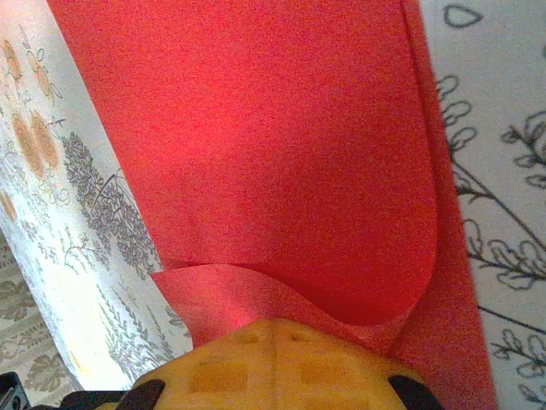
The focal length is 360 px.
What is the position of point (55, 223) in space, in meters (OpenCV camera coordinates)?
(-0.144, 0.012, 0.236)

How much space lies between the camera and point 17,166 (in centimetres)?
25.5

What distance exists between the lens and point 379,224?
0.061 metres

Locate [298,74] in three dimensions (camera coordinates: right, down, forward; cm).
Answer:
(0.4, -2.2, 6.1)

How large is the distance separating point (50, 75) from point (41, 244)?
0.700ft

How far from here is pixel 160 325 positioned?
0.529 ft

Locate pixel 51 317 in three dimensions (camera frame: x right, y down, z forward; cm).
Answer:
(-28.2, 14.2, 45.4)

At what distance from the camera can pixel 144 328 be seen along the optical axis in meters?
0.181

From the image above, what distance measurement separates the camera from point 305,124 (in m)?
0.064

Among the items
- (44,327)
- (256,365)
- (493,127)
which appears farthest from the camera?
(44,327)

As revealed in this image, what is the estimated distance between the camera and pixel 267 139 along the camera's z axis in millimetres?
72

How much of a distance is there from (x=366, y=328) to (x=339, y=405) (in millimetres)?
17

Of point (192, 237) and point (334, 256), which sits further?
point (192, 237)

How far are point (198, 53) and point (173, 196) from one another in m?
0.045

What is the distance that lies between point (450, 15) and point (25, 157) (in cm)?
25.8

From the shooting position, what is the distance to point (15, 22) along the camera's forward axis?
14.9 centimetres

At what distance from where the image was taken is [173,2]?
75 mm

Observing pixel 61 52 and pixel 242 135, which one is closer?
pixel 242 135

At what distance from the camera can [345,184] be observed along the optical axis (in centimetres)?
6.3

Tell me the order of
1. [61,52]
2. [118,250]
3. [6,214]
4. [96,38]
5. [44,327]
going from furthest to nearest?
[44,327], [6,214], [118,250], [61,52], [96,38]

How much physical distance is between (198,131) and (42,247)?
11.44 inches

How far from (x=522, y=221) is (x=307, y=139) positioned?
1.37 inches

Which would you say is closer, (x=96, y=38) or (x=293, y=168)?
(x=293, y=168)
